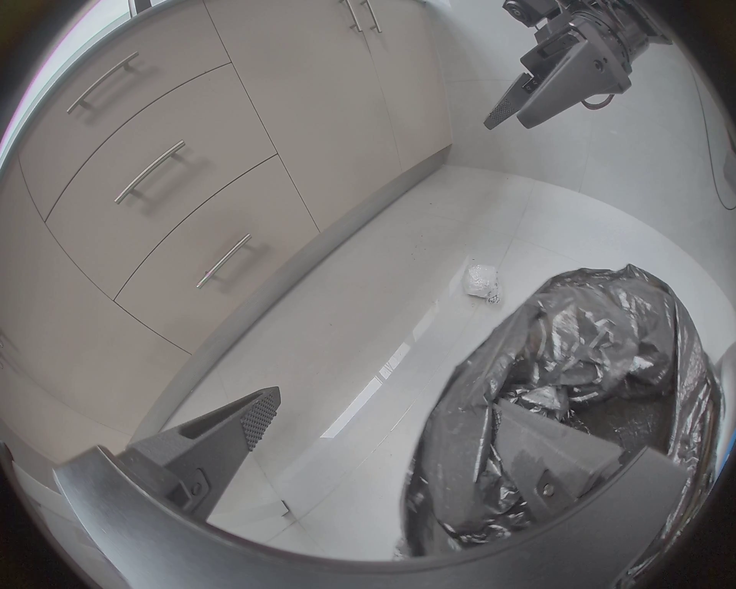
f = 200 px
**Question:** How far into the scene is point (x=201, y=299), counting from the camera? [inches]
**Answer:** 13.8 inches

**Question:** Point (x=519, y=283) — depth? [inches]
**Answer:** 14.9 inches

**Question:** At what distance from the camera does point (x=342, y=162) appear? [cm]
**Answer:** 45.7 centimeters

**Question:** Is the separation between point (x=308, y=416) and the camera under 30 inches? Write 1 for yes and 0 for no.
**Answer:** 1

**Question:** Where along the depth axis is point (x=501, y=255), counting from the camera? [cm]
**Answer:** 43.8 centimeters

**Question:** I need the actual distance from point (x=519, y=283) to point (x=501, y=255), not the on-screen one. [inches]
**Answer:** 3.7 inches

